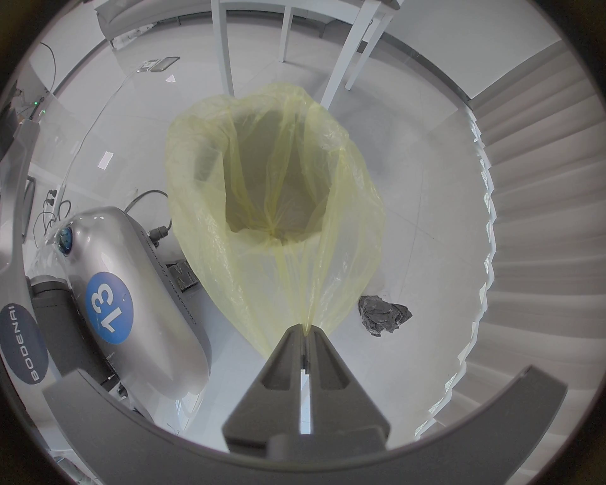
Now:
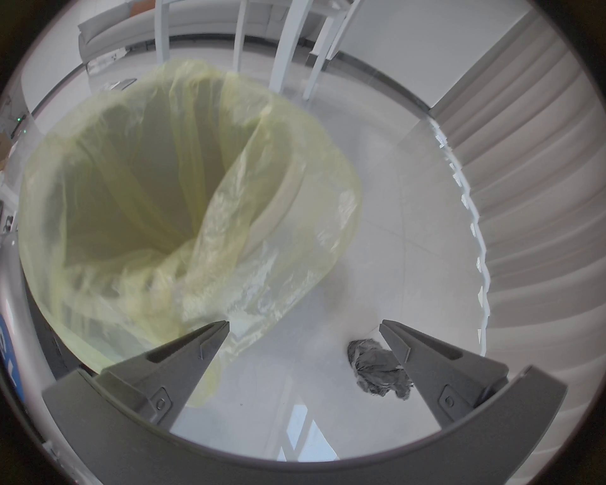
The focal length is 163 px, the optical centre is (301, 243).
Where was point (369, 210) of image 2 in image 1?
[390, 201]
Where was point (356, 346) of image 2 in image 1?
[365, 299]
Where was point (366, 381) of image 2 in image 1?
[369, 320]
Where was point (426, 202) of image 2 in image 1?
[444, 197]
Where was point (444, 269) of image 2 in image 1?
[448, 258]
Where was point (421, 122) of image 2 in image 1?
[458, 112]
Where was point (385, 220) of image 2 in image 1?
[402, 210]
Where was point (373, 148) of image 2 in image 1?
[403, 143]
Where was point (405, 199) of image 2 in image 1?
[424, 193]
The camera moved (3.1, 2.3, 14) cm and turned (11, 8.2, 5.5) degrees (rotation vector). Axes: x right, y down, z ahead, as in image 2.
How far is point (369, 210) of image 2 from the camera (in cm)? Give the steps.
Match in image 1: (390, 201)
Lens distortion: too large to triangulate
Depth by eye: about 40.9 cm
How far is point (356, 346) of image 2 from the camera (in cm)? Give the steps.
Match in image 1: (365, 299)
Lens distortion: too large to triangulate
Depth by eye: about 26.3 cm
